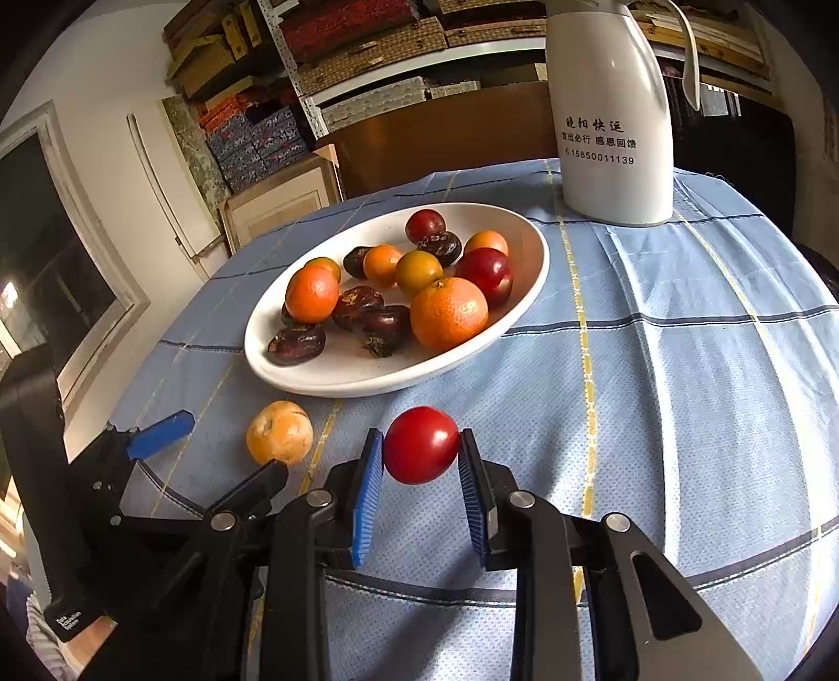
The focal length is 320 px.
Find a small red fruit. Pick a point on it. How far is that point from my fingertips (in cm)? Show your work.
Where the fingertips would meet: at (424, 445), depth ≈ 12.9 cm
Small red fruit: at (485, 268), depth ≈ 19.8 cm
Forward = object depth - fingertip depth = 19.8 - 12.9 = 6.9 cm
Right of the fingertips ≈ 3.9 cm
Down from the fingertips ≈ -9.3 cm
Distance = √(forward² + right² + down²) = √(6.9² + 3.9² + (-9.3)²) = 12.2 cm
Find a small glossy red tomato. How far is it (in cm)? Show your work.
Position in the image: (423, 438)
Edges: (421, 406), (421, 483)
Span in pixels = 483 - 406 = 77 px
Physical span ≈ 3.0 cm
Depth = focal length · physical span / span in pixels = 320 · 3.0 / 77 = 12.5 cm
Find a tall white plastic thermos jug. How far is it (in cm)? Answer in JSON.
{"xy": [598, 109], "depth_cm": 19.9}
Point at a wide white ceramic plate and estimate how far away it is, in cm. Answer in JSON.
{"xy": [345, 370], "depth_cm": 21.8}
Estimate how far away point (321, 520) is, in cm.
6.9
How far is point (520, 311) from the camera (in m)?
0.171
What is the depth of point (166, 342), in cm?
40.3
